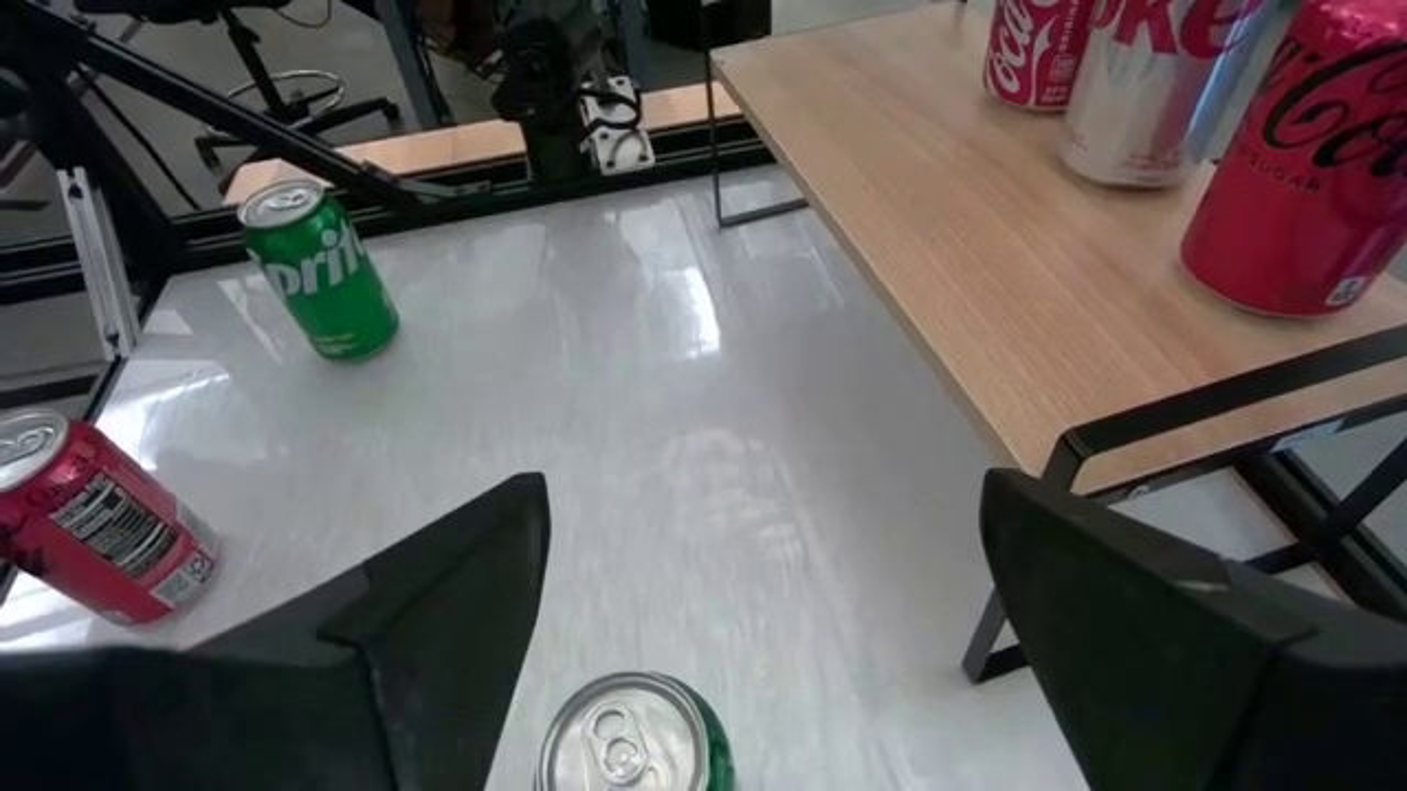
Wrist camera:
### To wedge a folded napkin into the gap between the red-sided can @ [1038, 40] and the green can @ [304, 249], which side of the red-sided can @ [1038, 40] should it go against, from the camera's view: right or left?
left

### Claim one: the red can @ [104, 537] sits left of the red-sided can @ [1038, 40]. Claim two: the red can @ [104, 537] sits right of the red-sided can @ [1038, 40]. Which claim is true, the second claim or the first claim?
the first claim

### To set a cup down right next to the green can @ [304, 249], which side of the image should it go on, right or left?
left

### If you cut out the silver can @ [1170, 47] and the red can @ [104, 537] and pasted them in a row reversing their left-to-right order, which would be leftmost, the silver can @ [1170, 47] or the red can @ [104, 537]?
the silver can

